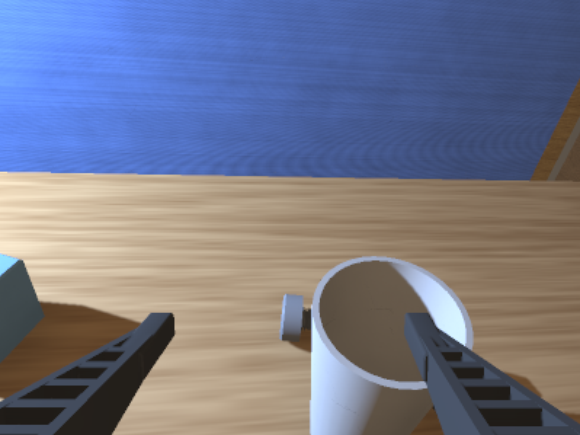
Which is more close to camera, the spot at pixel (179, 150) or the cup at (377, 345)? The cup at (377, 345).
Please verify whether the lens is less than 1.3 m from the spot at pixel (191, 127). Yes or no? Yes.
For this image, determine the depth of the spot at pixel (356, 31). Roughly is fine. 0.51 m.
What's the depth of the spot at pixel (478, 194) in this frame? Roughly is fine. 0.46 m.
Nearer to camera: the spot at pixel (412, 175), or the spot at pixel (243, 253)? The spot at pixel (243, 253).
